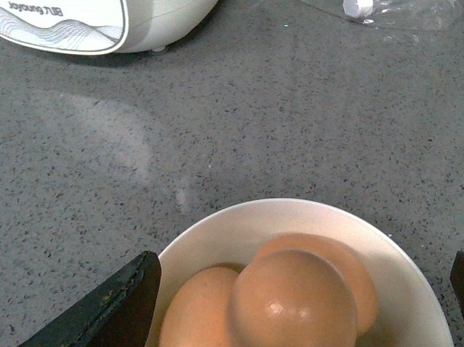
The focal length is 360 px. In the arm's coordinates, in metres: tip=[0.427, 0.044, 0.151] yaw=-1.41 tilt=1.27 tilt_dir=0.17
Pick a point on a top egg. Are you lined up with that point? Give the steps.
Top egg: at (292, 320)
Where the gripper would land if lowered vertically: (297, 261)
Error right in the picture ~ -0.002 m
Error up in the picture ~ -0.016 m
Picture right, in the arm's axes = (cos(yaw), sin(yaw)) = (cos(-1.41), sin(-1.41)) = (0.160, -0.987)
Picture up, in the arm's axes = (-sin(yaw), cos(yaw)) = (0.987, 0.160)
Move = error right * picture right + error up * picture up = -0.002 * (0.160, -0.987) + (-0.016) * (0.987, 0.160) = (-0.016, -0.001) m
New position = tip + move = (0.427, 0.044) + (-0.016, -0.001) = (0.411, 0.043) m
Distance to move = sqrt((-0.016)**2 + (-0.001)**2) = 0.016 m
Lined up (within 0.02 m)? 0.016 < 0.02, so yes
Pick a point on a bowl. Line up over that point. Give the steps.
Bowl: at (404, 286)
Where the gripper would land if lowered vertically: (297, 261)
Error right in the picture ~ 0.044 m
Error up in the picture ~ 0.013 m, ignoring height (the point only appears below the landing spot because of the viewpoint)
Picture right, in the arm's axes = (cos(yaw), sin(yaw)) = (cos(-1.41), sin(-1.41)) = (0.160, -0.987)
Picture up, in the arm's axes = (-sin(yaw), cos(yaw)) = (0.987, 0.160)
Move = error right * picture right + error up * picture up = 0.044 * (0.160, -0.987) + 0.013 * (0.987, 0.160) = (0.020, -0.041) m
New position = tip + move = (0.427, 0.044) + (0.020, -0.041) = (0.447, 0.003) m
Distance to move = sqrt(0.020**2 + (-0.041)**2) = 0.046 m
Lined up before moving (within 0.02 m)? 0.046 >= 0.02, so no
